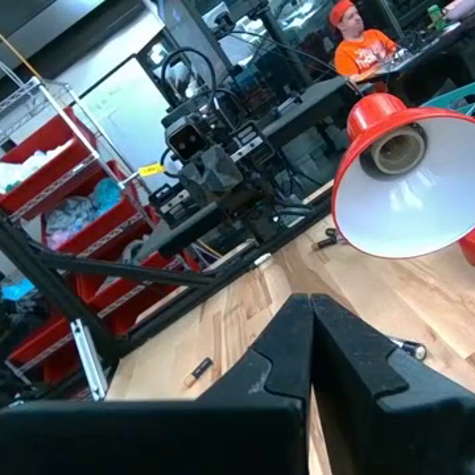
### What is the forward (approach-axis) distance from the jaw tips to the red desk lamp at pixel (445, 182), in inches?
8.9 inches or so.

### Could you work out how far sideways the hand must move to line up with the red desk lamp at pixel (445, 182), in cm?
Maybe 12.3 centimetres to the right.

